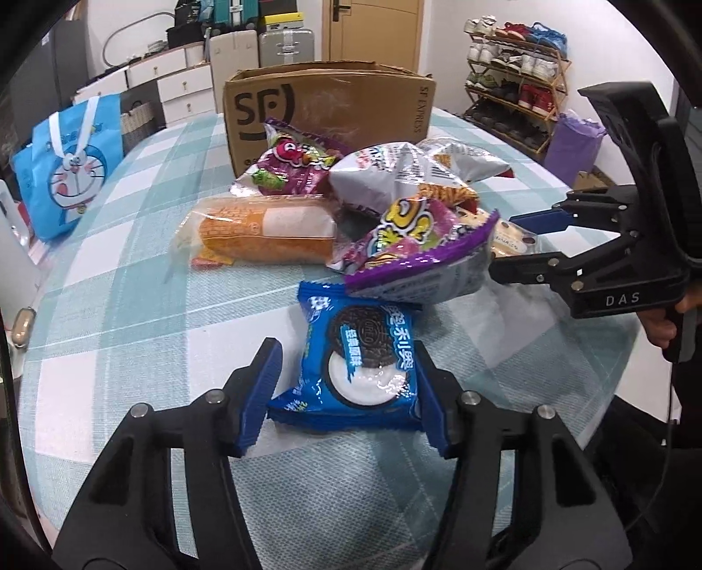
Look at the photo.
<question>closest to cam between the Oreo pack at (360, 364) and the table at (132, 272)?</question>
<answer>The Oreo pack is the nearer one.</answer>
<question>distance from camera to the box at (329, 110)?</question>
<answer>Looks like 26.3 centimeters.</answer>
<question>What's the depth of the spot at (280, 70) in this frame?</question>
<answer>The depth is 34.9 centimeters.</answer>
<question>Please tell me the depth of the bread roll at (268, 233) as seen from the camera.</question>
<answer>It's 18.7 centimeters away.</answer>
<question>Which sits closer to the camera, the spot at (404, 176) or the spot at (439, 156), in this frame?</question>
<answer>Looks like the spot at (404, 176).</answer>
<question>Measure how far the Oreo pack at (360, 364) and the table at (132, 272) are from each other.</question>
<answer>Looks like 23.5 centimeters.</answer>
